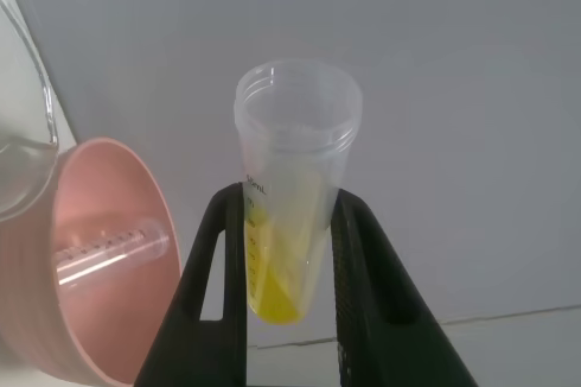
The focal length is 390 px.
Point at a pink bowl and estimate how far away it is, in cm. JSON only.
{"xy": [93, 188], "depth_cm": 25.7}
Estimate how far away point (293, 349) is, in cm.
41.2
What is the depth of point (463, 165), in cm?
31.7
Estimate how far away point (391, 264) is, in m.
0.09
